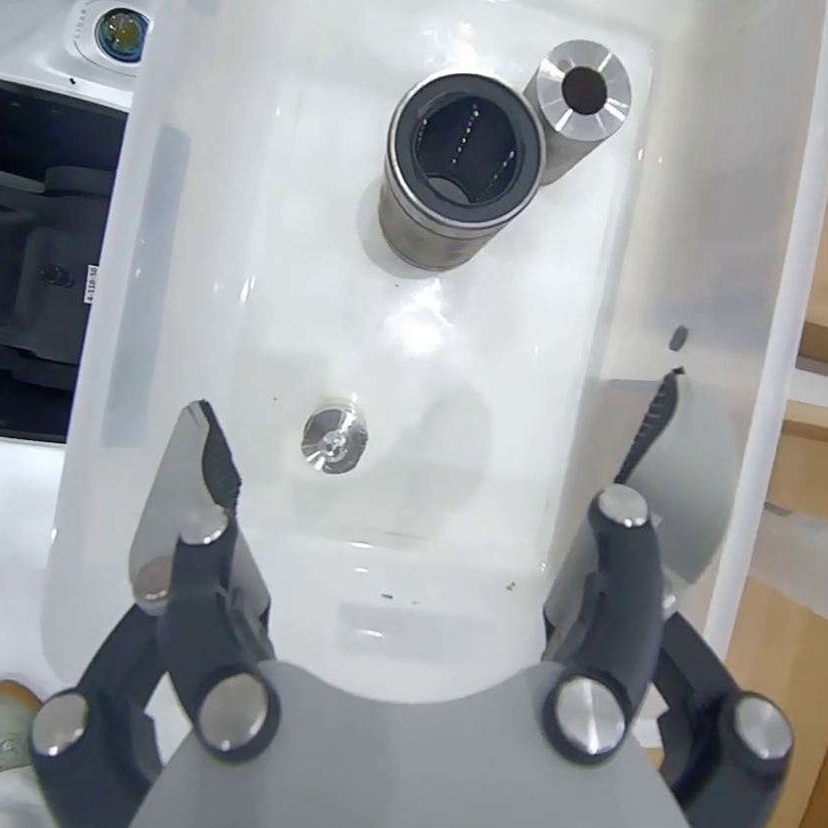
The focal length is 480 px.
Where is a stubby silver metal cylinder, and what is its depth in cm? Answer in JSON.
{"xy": [579, 95], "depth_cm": 17.3}
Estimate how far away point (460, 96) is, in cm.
15.1
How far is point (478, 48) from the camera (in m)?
0.215
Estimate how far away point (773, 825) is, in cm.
27.5
